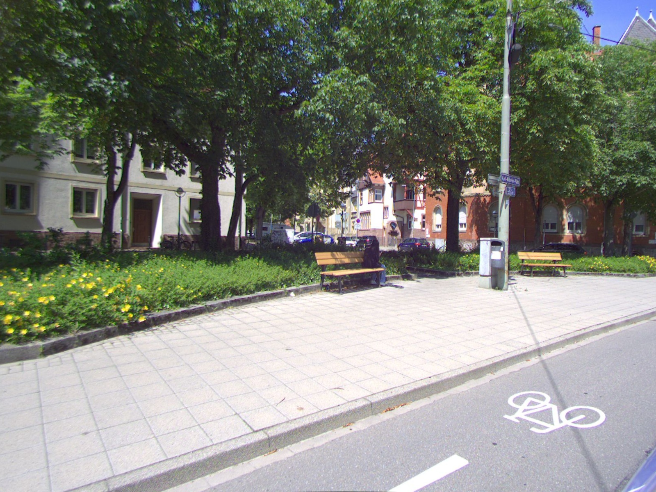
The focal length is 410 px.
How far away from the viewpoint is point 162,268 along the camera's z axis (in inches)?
275

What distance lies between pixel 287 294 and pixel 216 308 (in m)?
1.83

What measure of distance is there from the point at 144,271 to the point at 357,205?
61.5m

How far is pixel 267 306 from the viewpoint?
6985 millimetres

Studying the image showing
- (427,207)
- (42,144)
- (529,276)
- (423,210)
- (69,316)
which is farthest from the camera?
(423,210)

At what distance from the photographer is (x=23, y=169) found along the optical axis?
70.6 ft

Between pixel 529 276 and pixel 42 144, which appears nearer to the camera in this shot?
pixel 529 276

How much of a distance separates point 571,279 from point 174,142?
13.3m

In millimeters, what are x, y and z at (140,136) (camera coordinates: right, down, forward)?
(-4418, -2481, 9791)

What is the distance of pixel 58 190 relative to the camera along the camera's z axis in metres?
22.8

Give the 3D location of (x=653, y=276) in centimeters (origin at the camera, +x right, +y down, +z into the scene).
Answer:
(1284, 118, 1551)

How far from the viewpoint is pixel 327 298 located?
797 cm

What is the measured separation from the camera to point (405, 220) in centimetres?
5754

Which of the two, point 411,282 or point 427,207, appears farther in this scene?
point 427,207

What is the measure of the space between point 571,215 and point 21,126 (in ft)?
124

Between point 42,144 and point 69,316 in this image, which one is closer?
point 69,316

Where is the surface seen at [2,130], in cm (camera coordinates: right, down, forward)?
(-1336, -458, 1733)

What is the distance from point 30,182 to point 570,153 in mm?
25548

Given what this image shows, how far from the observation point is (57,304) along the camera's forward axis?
4.88 metres

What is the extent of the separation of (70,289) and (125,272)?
1.28 metres

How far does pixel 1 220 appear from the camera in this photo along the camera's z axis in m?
20.9

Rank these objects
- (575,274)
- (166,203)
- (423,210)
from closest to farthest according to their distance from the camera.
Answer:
(575,274)
(166,203)
(423,210)

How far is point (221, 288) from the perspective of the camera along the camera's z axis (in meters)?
7.07
